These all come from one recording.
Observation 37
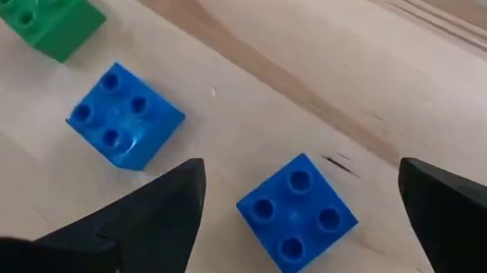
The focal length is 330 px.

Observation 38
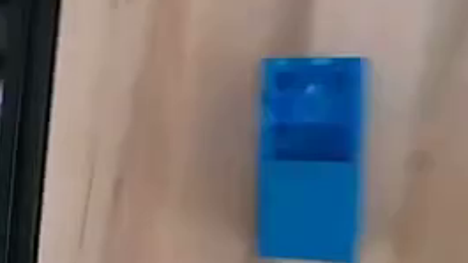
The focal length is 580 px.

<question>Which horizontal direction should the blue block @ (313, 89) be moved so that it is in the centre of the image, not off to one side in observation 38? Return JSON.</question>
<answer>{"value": "left"}</answer>
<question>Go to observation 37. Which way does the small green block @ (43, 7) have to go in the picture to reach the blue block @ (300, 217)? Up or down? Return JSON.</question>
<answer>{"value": "down"}</answer>
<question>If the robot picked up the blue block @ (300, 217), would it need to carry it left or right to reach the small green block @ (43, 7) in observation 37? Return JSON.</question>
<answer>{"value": "left"}</answer>
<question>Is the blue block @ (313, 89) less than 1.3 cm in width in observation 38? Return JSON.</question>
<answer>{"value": false}</answer>
